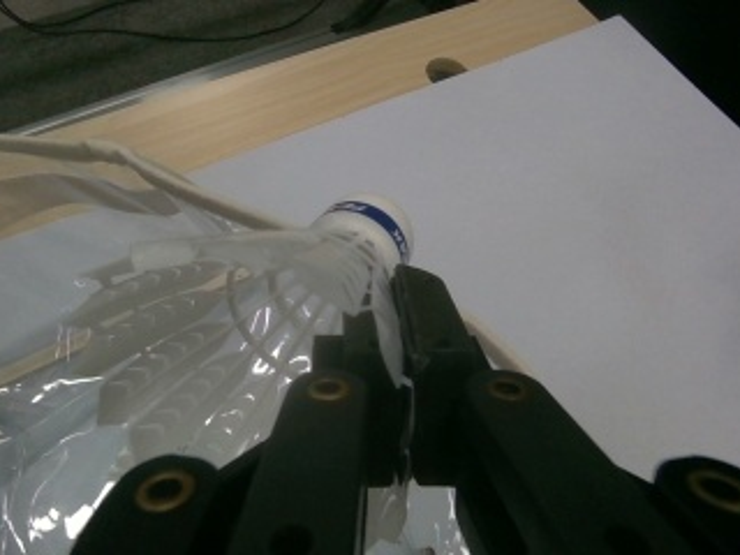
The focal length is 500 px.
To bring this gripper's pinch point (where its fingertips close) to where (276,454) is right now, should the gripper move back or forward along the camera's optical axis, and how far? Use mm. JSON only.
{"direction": "back", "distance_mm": 54}

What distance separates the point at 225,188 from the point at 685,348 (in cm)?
40.1

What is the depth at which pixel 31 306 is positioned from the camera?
32.8 centimetres

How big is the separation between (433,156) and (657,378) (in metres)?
0.261

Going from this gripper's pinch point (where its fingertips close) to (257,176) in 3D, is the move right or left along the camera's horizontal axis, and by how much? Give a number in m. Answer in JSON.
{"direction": "left", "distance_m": 0.096}

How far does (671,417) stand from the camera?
1.308 feet

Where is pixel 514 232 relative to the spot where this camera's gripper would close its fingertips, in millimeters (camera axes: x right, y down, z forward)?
(122, -47, 329)

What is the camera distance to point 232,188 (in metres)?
0.400

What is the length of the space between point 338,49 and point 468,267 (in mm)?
276

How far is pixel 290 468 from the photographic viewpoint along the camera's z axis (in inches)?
2.26

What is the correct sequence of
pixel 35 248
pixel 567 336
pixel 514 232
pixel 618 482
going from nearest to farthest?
pixel 618 482 < pixel 35 248 < pixel 567 336 < pixel 514 232

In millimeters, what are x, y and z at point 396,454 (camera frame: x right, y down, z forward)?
(4, 29, 82)

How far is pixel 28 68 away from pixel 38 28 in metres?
0.137

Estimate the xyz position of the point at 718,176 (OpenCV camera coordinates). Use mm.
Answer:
(352, -102, 526)

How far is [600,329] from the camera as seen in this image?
41.9cm

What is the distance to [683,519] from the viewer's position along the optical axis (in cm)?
5.6

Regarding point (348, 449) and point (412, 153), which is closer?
point (348, 449)

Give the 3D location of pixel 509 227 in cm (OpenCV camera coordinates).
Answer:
(12.1, -4.3, 44.4)

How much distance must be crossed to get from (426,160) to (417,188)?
0.033 metres

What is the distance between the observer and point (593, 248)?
45.4 cm

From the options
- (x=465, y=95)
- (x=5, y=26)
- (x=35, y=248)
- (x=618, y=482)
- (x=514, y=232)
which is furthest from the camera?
(x=5, y=26)

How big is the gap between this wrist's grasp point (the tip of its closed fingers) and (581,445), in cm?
5.8

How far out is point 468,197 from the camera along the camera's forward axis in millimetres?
448

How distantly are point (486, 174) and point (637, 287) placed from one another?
0.162 metres

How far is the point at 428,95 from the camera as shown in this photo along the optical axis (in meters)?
0.490

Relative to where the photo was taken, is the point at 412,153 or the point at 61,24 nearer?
the point at 412,153

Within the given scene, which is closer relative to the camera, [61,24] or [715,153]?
[715,153]
